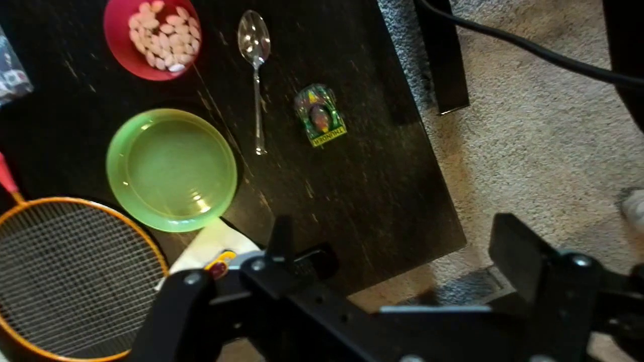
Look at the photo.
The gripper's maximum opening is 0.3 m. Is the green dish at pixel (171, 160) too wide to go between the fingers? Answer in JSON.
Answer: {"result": false}
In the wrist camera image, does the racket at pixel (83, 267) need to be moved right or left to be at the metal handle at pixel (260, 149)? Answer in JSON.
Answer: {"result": "right"}
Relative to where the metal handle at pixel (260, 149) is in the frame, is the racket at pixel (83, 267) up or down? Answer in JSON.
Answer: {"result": "down"}
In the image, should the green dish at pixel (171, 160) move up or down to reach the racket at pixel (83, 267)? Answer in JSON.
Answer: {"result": "down"}
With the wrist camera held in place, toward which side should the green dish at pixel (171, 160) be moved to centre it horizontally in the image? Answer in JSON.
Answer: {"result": "right"}
